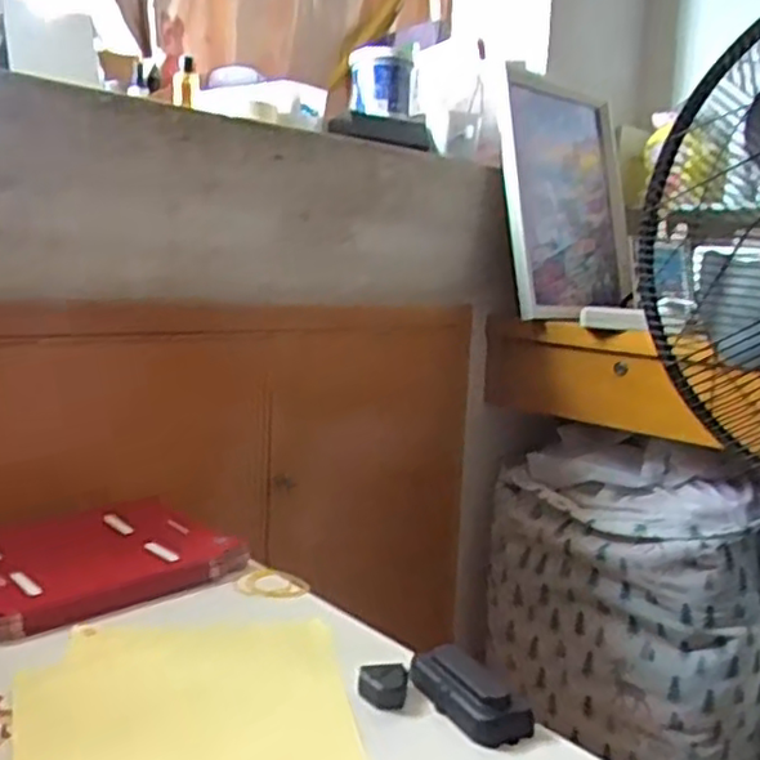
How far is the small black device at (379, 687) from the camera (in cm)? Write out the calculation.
Endpoints: (357, 687), (407, 687)
Real span ≈ 3.8 cm
Span in pixels = 407 - 357 = 50 px
Focal length ≈ 800 px
Depth = focal length × real span / span in pixels = 800 × 3.8 / 50 = 60.8 cm
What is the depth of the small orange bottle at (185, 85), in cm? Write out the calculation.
Endpoints: (188, 55), (182, 107)
Real span ≈ 7.9 cm
Span in pixels = √((188 - 182)² + (107 - 55)²) = 52 px
Depth = focal length × real span / span in pixels = 800 × 7.9 / 52 = 121.5 cm
